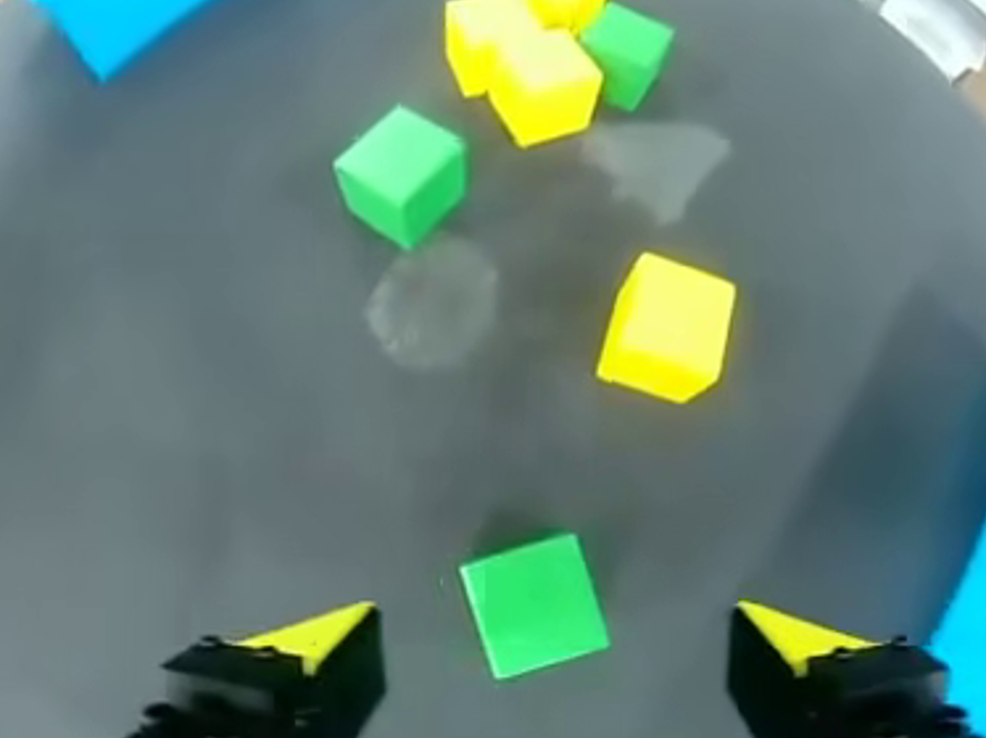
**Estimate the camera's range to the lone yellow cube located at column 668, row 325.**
The lone yellow cube located at column 668, row 325 has a depth from the camera of 149 mm.

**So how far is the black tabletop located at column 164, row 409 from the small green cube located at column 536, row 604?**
A string stretched from the black tabletop to the small green cube located at column 536, row 604 would measure 139 mm.

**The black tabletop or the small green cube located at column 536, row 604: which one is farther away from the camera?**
In terms of distance to the camera, between the black tabletop and the small green cube located at column 536, row 604 the larger belongs to the black tabletop.

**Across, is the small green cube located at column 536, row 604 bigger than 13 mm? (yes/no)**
Yes.

